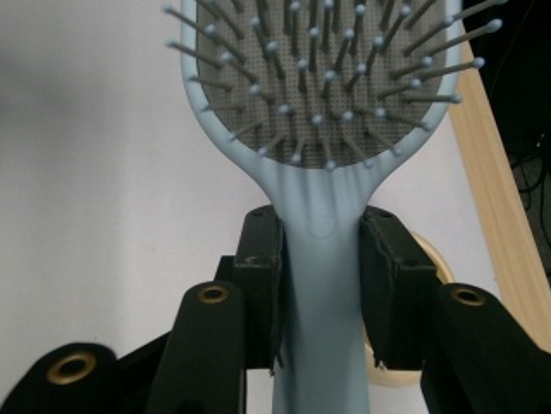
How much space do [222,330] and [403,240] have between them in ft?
0.146

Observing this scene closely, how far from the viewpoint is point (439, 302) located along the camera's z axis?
6.8 centimetres

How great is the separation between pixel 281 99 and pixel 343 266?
0.143 feet

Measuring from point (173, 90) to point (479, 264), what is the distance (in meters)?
0.347

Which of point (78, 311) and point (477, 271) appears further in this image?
point (477, 271)

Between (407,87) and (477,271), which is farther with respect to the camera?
(477,271)

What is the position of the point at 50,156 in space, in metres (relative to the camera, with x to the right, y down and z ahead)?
(-0.175, -0.040, 0.292)

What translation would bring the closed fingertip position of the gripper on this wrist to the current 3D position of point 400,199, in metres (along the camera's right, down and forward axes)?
(0.116, -0.016, 0.264)

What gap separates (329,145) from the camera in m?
0.092

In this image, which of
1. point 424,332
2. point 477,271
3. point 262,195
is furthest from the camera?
point 477,271

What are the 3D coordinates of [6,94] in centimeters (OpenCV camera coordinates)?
(-21.3, -8.9, 29.6)

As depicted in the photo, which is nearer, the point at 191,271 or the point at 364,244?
the point at 364,244

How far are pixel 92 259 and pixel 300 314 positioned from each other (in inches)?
9.25

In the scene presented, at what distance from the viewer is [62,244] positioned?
0.901ft

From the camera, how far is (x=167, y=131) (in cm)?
32.6

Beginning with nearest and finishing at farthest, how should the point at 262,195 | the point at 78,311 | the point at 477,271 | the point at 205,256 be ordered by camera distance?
the point at 78,311, the point at 205,256, the point at 262,195, the point at 477,271

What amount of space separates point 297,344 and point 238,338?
0.115 ft

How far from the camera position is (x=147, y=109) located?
0.327 metres

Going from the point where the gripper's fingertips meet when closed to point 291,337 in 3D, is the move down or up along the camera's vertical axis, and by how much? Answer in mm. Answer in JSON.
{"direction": "down", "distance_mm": 23}

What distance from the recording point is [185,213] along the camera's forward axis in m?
0.308

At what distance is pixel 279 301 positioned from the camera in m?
0.084

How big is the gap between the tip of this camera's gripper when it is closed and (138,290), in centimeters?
20.9

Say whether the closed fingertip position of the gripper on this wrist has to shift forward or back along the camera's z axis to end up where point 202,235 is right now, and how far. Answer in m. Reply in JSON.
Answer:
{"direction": "forward", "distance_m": 0.194}

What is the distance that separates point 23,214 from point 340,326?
272 mm

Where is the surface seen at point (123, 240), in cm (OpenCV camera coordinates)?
(-11.7, 2.6, 28.8)

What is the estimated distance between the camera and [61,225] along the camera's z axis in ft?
0.914

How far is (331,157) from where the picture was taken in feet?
0.296
